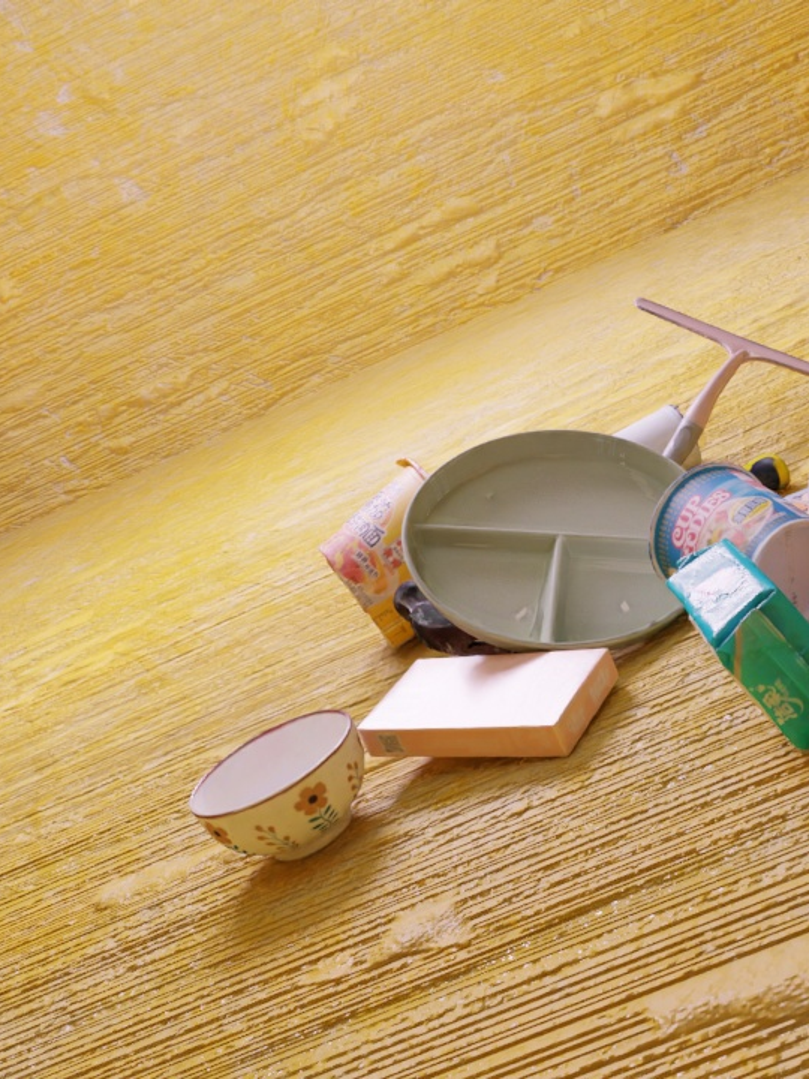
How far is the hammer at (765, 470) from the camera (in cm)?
105.7
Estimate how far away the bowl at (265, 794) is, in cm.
88.1
